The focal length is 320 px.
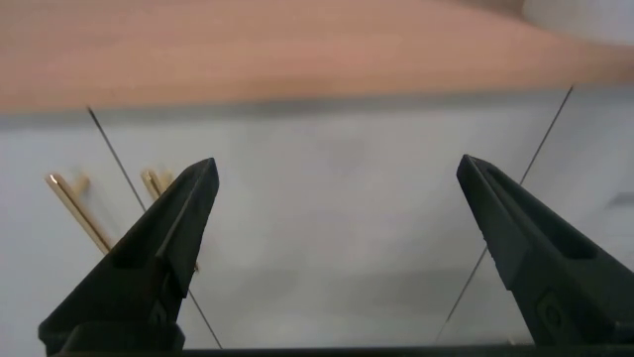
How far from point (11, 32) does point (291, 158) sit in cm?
29.6

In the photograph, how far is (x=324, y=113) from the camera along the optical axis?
0.261 meters

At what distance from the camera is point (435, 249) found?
41.3 cm

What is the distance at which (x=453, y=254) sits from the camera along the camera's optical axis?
42.4cm

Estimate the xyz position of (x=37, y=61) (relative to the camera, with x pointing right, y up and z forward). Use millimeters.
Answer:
(-218, 92, 246)

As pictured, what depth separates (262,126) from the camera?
264mm

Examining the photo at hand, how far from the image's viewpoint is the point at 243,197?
32.0 centimetres

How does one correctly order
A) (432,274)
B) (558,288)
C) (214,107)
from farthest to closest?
(432,274), (214,107), (558,288)

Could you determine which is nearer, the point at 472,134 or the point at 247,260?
the point at 472,134

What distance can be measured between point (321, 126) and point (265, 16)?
0.154m

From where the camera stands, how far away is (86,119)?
246mm

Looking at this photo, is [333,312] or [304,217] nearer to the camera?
[304,217]

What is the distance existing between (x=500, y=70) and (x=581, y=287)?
0.705 ft

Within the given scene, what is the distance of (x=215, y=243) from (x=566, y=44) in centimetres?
39.1

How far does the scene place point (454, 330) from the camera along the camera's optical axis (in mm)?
618

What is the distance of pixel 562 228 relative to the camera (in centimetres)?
8.6

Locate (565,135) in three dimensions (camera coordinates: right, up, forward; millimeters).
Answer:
(238, 43, 303)
